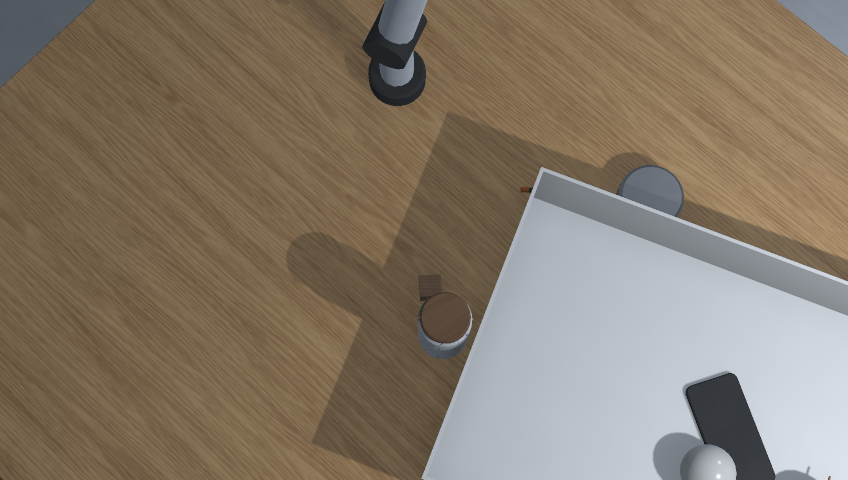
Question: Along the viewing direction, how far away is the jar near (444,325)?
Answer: 1.19 meters

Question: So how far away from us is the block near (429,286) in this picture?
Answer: 1.32 meters

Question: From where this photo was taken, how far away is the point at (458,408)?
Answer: 1.31 meters

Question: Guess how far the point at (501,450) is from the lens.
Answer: 1.30 meters

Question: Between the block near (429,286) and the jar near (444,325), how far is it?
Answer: 0.14 meters

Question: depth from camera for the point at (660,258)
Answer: 1.36 meters

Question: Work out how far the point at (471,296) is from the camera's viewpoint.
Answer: 1.35 meters

